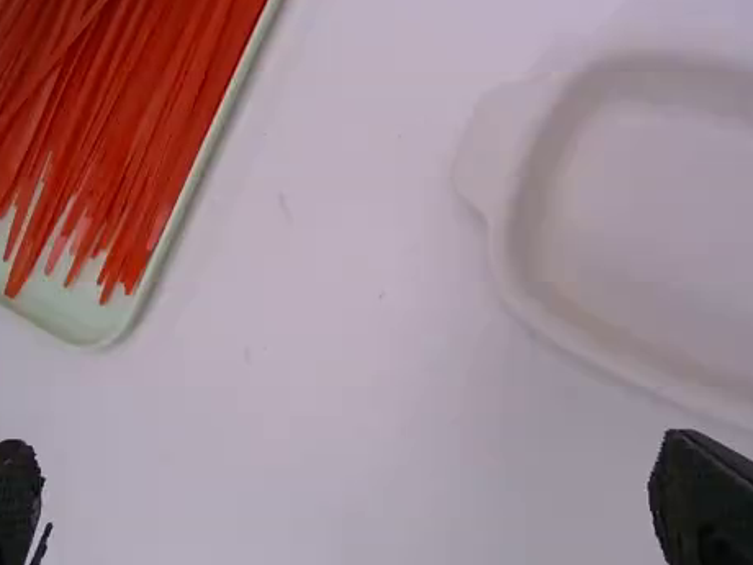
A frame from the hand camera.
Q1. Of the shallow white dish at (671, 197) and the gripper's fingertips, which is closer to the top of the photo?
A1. The shallow white dish at (671, 197) is nearer the top of the photo than the gripper's fingertips.

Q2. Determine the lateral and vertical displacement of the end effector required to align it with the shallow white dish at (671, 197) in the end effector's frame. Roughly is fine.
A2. The gripper should go 15 cm right and 4 cm down.

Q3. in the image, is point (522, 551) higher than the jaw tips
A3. No.

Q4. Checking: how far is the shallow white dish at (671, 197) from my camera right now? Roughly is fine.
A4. Its depth is about 30 cm.

